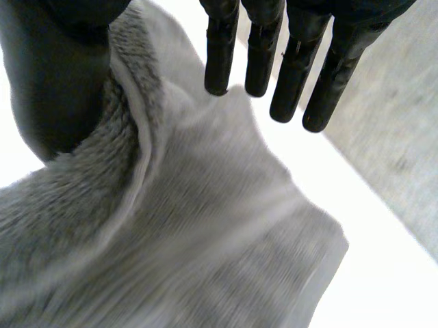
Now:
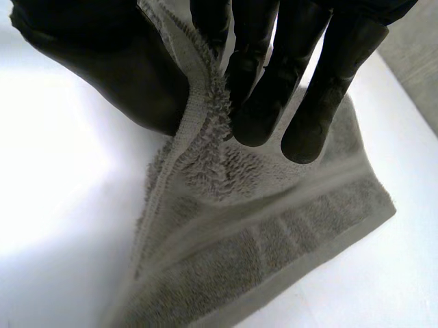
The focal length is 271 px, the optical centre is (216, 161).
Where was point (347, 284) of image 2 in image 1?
out of view
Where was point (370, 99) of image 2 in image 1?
[280, 127]
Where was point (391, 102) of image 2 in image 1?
[301, 130]
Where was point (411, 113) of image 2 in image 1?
[322, 142]
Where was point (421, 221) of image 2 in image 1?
[364, 266]
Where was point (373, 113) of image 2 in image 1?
[286, 142]
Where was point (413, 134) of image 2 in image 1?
[328, 163]
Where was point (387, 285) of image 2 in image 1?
out of view
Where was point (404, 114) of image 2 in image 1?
[315, 143]
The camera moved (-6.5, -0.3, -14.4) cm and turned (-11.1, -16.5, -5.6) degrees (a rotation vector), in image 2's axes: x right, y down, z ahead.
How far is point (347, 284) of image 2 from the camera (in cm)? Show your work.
Match in image 1: out of view, so can't triangulate
Depth by eye ≈ 35.4 cm
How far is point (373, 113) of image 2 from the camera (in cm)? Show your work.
Match in image 1: (286, 142)
Lens distortion: small
With the camera's turn undone = (286, 142) rotated by (11.1, 16.5, 5.6) degrees = (388, 94)
Parallax in y = 94 - 113 = -19 px
Pixels from centre = 94 - 161 = -67 px
Depth = (focal length × move down - pixels from centre × move ahead) / parallax = (271 × (-0.3) - (-67) × (-14.4)) / (-19) = (-81.3 - 964.8) / (-19) = -1046.1 / (-19) = 55.1 cm
